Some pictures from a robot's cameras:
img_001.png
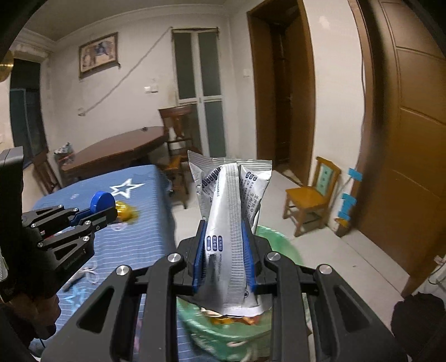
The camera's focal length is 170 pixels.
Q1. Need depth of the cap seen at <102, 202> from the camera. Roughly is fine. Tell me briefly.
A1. 16 cm from the camera.

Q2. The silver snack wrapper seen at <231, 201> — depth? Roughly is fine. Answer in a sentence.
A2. I'd say 12 cm.

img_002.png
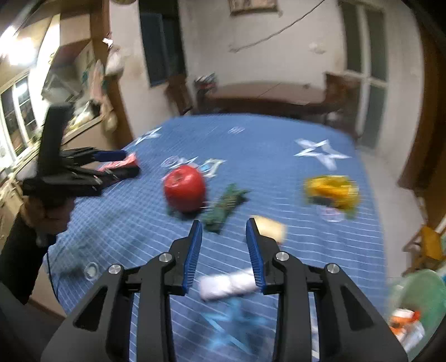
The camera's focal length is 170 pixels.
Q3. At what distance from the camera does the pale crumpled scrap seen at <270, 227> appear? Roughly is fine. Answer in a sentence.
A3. The camera is 21 cm from the pale crumpled scrap seen at <270, 227>.

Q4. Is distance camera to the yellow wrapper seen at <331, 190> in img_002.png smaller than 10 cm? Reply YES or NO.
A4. NO.

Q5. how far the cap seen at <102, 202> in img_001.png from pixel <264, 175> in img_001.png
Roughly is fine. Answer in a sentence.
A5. It's about 18 cm.

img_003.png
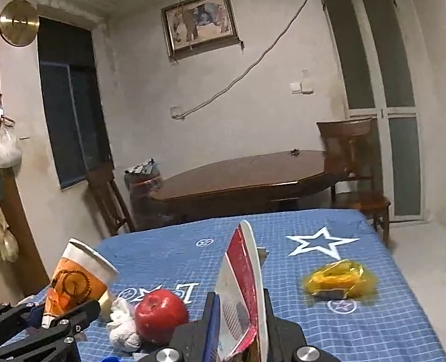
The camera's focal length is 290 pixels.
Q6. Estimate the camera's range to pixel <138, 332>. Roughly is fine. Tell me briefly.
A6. Roughly 33 cm from the viewpoint.

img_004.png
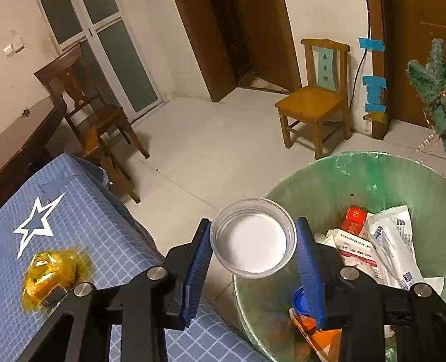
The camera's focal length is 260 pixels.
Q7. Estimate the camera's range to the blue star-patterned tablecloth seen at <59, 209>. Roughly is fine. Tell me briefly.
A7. 34 cm.

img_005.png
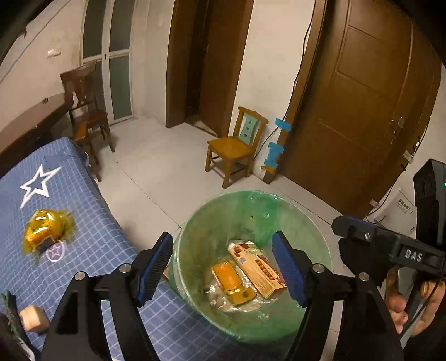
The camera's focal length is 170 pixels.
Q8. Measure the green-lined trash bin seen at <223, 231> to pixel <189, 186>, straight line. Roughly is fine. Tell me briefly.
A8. Approximately 95 cm.

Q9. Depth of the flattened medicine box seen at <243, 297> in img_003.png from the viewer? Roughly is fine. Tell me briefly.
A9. Looks like 11 cm.

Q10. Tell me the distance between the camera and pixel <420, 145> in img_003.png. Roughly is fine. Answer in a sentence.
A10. Its depth is about 194 cm.

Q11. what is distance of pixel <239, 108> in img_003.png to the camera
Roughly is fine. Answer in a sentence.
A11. The depth is 226 cm.

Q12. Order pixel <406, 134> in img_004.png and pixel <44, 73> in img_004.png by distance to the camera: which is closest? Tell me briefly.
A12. Going with pixel <406, 134> in img_004.png.

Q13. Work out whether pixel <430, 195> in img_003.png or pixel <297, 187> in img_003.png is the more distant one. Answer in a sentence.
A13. Pixel <430, 195> in img_003.png is deeper.

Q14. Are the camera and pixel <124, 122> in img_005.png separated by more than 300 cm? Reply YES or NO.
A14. NO.

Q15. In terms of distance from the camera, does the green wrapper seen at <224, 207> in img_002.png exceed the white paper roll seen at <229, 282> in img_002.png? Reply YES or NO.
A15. YES.

